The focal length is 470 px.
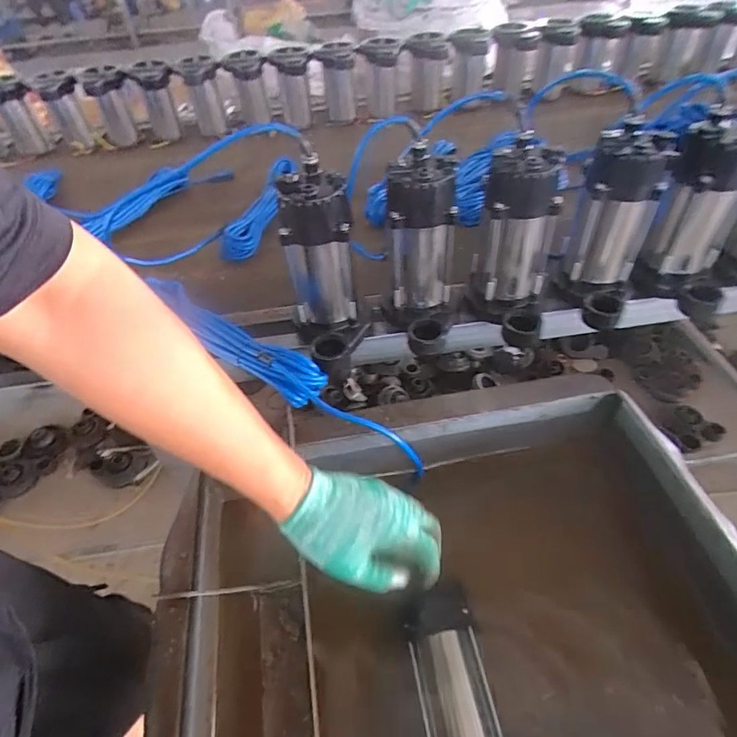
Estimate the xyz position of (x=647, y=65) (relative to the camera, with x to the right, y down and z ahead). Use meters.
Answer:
(0.853, -0.924, 1.425)

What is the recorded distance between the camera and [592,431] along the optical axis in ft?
2.14

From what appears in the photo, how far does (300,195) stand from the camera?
1.828 ft

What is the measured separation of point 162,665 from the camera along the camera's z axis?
432 mm

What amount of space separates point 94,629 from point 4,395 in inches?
14.56

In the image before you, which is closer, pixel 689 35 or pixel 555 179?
pixel 555 179

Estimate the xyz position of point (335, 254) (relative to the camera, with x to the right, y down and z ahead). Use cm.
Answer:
(-4.3, -14.7, 60.5)

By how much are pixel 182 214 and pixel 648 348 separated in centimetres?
151.0

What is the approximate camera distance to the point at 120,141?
4.322ft

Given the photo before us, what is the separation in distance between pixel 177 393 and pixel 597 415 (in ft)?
1.79

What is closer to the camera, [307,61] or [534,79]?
[307,61]

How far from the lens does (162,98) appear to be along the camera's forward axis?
1.28m

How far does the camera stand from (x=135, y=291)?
321mm

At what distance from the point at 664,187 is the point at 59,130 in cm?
154.0

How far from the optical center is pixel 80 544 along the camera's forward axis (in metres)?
1.17

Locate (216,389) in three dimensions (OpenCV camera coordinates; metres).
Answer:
(-0.117, 0.016, 0.358)

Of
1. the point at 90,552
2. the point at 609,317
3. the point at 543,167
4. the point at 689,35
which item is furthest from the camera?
the point at 689,35

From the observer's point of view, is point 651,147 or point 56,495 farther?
point 56,495

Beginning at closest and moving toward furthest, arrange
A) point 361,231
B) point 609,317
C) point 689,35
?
point 609,317 → point 361,231 → point 689,35

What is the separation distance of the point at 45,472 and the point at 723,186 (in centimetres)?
179.9

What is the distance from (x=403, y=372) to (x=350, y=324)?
0.97m

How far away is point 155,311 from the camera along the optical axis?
329mm

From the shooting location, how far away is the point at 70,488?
1.43 meters
